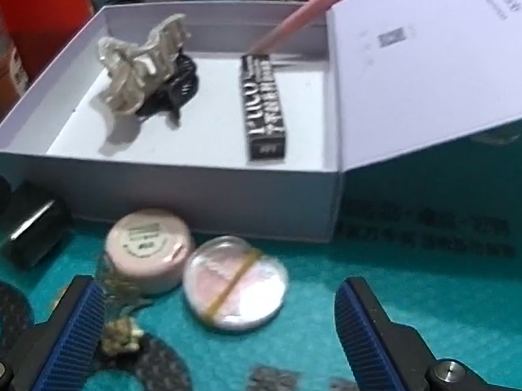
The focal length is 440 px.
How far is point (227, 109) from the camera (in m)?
0.354
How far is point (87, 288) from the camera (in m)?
0.108
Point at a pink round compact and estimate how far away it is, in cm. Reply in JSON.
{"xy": [147, 244], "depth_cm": 23.8}
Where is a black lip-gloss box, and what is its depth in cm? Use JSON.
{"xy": [265, 131], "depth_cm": 30.0}
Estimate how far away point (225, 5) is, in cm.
38.9
